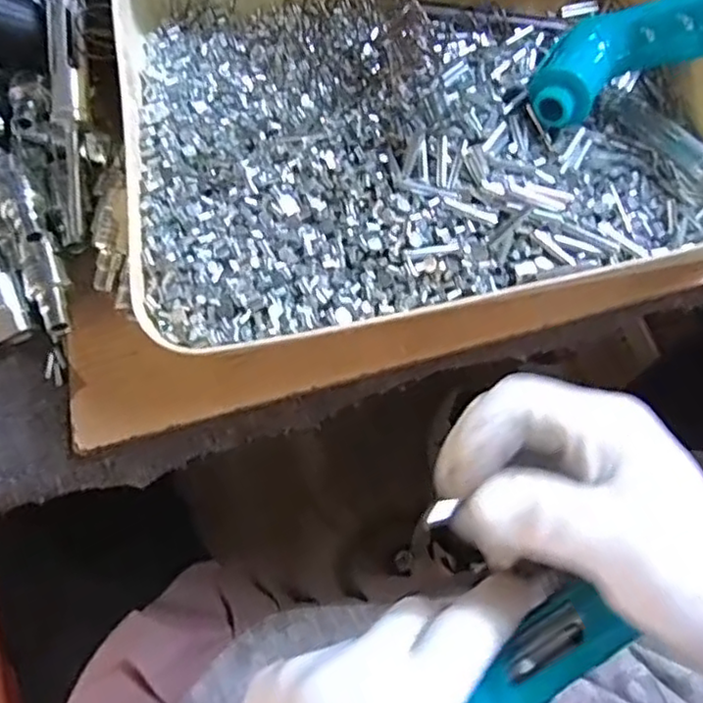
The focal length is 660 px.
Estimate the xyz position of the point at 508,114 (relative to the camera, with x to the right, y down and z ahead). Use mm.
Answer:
(82, -124, 323)

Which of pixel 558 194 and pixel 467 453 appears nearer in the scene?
pixel 467 453

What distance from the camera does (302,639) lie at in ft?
1.611

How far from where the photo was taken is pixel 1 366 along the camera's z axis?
339 mm

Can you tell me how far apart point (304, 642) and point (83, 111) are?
1.218 ft

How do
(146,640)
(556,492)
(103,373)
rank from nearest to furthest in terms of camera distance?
(556,492), (103,373), (146,640)

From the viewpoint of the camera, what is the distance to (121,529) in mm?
467

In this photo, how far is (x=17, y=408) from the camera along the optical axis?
1.083 ft

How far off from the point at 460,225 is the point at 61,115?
0.208m

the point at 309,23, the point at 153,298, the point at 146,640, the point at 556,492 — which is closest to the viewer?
the point at 556,492

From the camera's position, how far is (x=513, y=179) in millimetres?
306

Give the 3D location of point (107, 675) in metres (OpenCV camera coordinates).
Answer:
(-0.135, 0.177, 0.416)

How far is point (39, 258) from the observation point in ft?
1.094

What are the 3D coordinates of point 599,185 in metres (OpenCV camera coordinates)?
(0.129, -0.086, 0.323)

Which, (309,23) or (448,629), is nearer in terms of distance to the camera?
(448,629)

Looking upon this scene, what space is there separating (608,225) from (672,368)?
45.4 cm

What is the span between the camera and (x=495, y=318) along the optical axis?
33.6cm

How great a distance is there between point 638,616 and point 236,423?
0.191 m

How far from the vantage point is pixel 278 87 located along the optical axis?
13.59 inches

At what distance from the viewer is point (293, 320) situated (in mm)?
294

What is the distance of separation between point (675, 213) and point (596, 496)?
6.71 inches

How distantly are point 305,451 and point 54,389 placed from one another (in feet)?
1.803

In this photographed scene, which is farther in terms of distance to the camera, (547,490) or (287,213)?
(287,213)
